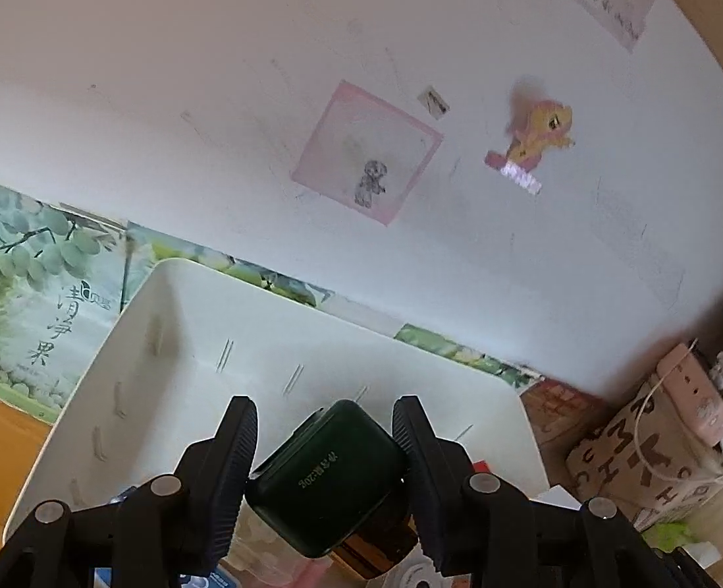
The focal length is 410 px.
<question>what is distance of the dark green jar at pixel column 324, row 479 to the camera</question>
<answer>82 mm</answer>
<question>is the white bin at pixel column 163, row 324 more distant from the lens than pixel column 535, row 507</question>
<answer>Yes</answer>
<question>What depth would a depth sensor at the camera report for pixel column 485, row 236?</question>
<answer>275 mm</answer>
<question>Which is at a greater distance from the camera, pixel column 340, row 429 or pixel column 157, row 226?</question>
<answer>Pixel column 157, row 226</answer>
<question>checking depth order, pixel column 232, row 28 or pixel column 405, row 206 nearer the camera?</question>
<answer>Pixel column 232, row 28</answer>
<question>Pixel column 213, row 548: more than 150 mm from the lens or not?</question>
<answer>No</answer>
